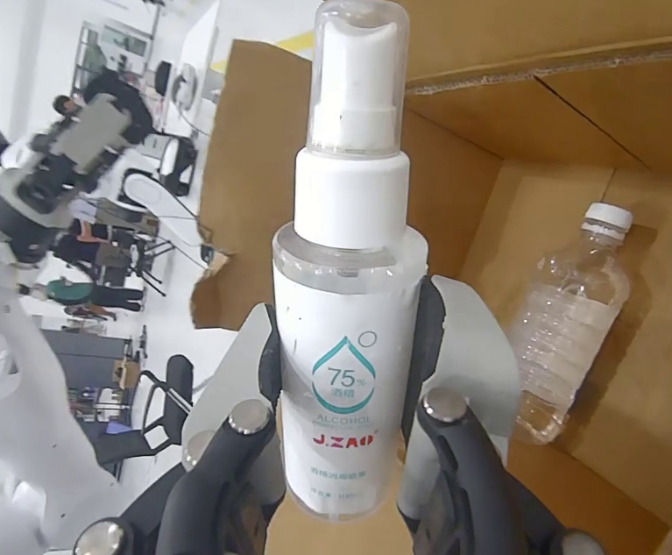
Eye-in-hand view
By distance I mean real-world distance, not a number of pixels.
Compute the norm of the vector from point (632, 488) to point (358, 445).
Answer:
26.8 cm
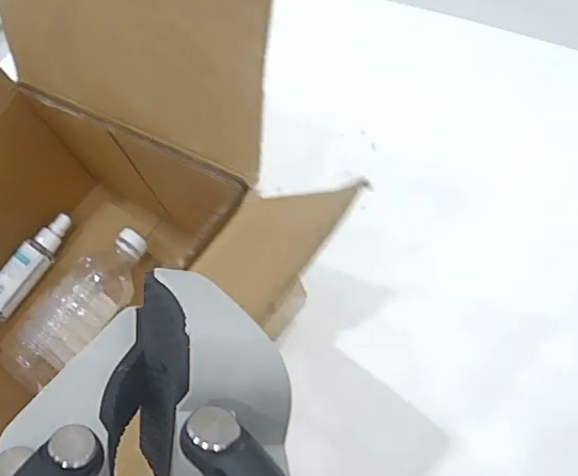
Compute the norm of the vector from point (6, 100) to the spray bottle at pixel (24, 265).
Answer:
16.9 cm
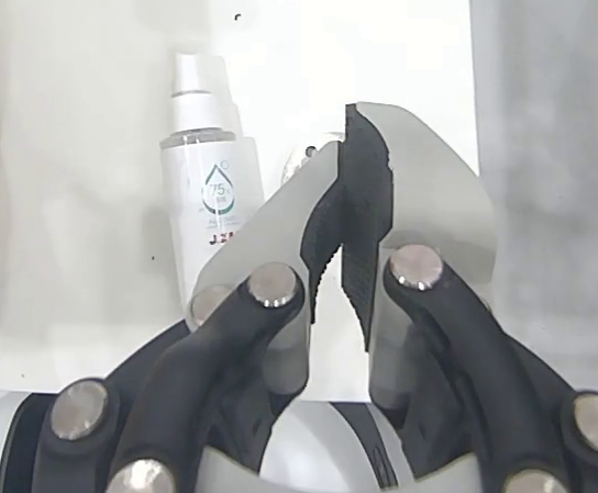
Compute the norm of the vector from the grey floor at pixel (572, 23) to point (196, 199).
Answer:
80.6 cm
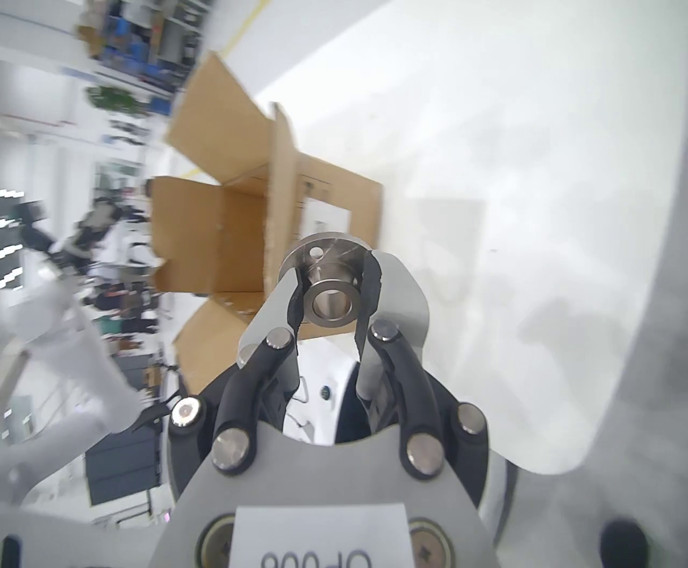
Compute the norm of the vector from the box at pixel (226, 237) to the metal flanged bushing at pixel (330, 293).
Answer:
48.7 cm
